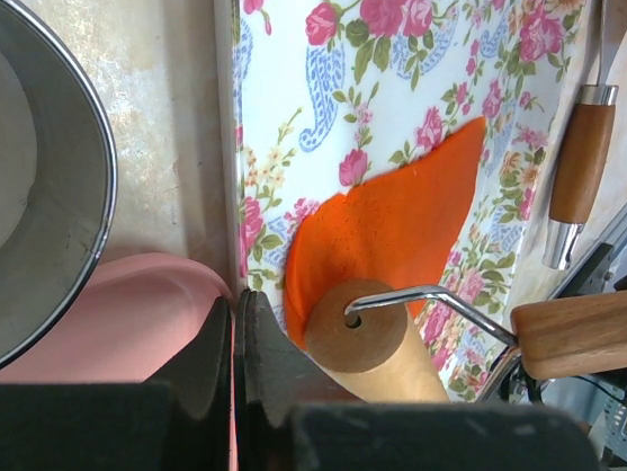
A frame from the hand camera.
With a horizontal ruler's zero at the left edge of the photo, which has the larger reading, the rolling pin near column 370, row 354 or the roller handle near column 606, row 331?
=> the roller handle
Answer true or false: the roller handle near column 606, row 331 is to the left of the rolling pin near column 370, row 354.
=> false
